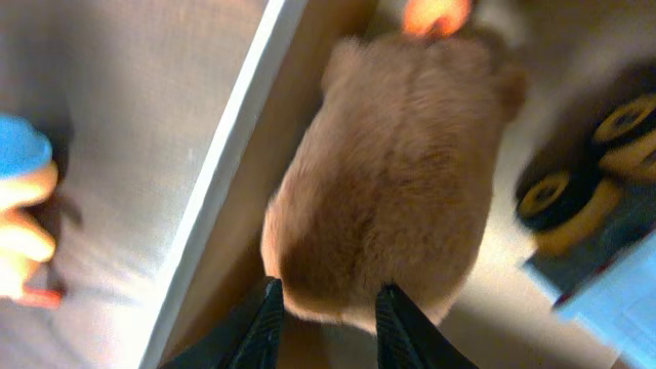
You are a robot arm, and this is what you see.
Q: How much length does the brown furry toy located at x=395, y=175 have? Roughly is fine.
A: 0.10 metres
